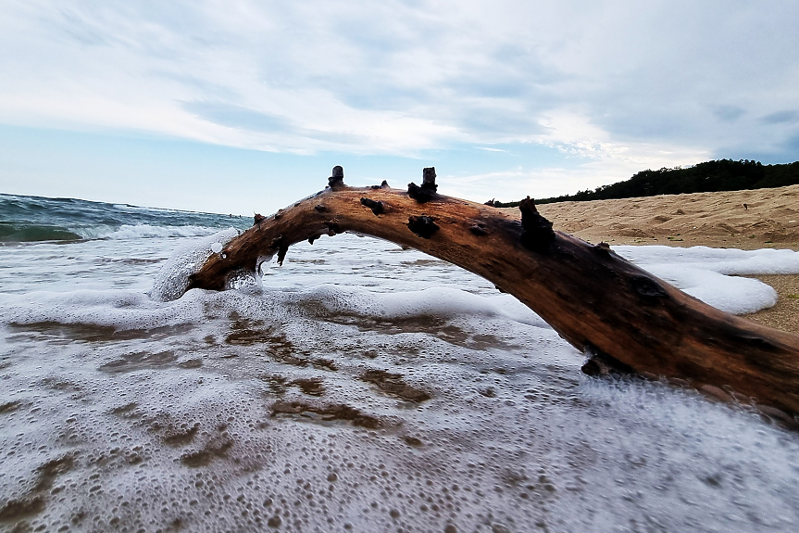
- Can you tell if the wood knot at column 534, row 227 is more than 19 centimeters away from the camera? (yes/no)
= Yes.
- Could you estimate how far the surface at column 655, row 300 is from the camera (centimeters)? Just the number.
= 43.2
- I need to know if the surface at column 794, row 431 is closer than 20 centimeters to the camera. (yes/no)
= No.
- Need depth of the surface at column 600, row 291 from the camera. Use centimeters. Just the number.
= 44.8
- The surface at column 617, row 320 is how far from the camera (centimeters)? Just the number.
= 43.9
